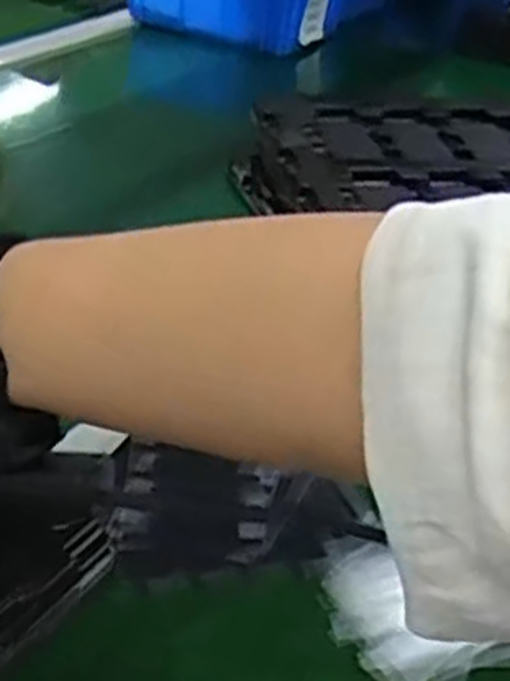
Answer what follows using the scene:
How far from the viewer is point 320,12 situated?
3.485ft

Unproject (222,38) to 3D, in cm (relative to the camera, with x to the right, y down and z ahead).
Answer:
(-3.2, -28.8, 104.2)

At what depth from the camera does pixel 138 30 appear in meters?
1.065

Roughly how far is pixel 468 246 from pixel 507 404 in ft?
0.135

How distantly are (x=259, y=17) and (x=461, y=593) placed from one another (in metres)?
0.841

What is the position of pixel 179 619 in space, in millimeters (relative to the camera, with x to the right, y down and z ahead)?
(-28, 104, 367)

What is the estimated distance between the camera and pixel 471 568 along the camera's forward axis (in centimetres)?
25.5

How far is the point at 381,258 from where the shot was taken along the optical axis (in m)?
0.267

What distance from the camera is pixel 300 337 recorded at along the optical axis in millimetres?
273

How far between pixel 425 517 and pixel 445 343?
0.145 ft

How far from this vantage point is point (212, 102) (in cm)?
109.1

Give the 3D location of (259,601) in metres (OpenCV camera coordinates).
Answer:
(0.002, 0.100, 0.379)

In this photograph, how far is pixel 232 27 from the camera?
1.028 metres

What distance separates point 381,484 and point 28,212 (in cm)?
121.2

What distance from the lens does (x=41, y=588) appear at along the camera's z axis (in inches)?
13.99

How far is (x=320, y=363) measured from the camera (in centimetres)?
27.3
